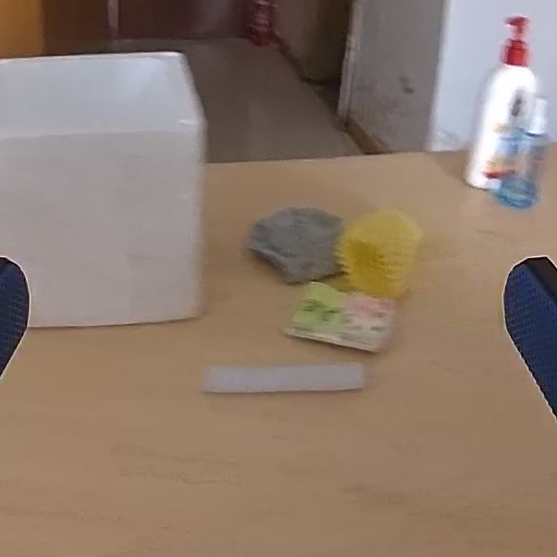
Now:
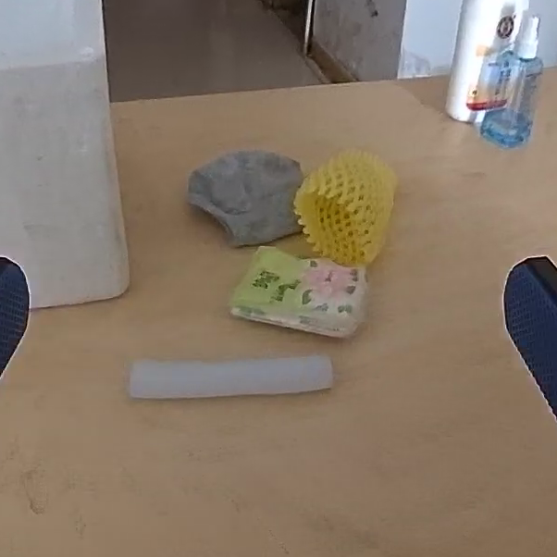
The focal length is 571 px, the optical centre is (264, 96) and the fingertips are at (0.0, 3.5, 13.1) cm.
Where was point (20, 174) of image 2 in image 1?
[129, 214]
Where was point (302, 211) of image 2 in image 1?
[344, 254]
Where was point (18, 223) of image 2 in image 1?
[123, 253]
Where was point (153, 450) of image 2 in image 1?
[223, 429]
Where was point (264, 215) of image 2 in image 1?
[312, 258]
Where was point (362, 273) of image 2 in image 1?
[391, 303]
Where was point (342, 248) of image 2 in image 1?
[376, 284]
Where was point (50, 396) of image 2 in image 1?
[138, 390]
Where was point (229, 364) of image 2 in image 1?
[283, 368]
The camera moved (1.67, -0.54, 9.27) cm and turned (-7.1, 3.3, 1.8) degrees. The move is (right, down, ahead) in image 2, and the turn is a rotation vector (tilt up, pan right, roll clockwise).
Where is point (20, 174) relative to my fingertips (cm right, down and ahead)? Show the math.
In image 1: (129, 214)
Lens distortion: too large to triangulate
Depth by eye ~ 26.8 cm
Right of the camera ~ -12.3 cm
Down from the camera ~ 4.0 cm
From the fingertips = (right, down, depth) - fingertips = (-12.3, 4.0, 26.8) - (0.0, 3.5, 13.1) = (-12.3, 0.5, 13.7) cm
Between the fingers? no
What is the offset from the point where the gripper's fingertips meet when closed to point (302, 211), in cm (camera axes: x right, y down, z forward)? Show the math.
In image 1: (344, 254)
Lens distortion: too large to triangulate
Depth by eye ~ 35.1 cm
Right of the camera = (x - centre x) * depth / focal length = (302 - 264) * 35.1 / 571 = 2.3 cm
Down from the camera = (y - centre y) * depth / focal length = (211 - 96) * 35.1 / 571 = 7.1 cm
From the fingertips = (right, down, depth) - fingertips = (2.3, 7.1, 35.1) - (0.0, 3.5, 13.1) = (2.3, 3.6, 22.0) cm
Between the fingers? no
